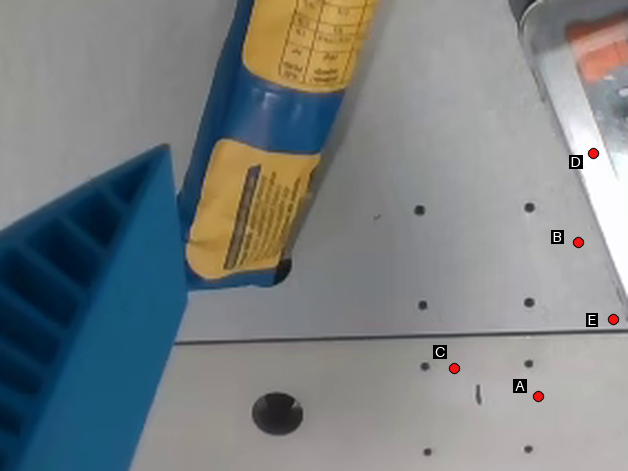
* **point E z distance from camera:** 45.3 centimetres
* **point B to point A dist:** 6.4 centimetres
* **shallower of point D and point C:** point D
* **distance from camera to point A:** 47.1 centimetres
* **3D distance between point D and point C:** 10.4 centimetres
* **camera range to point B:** 44.0 centimetres
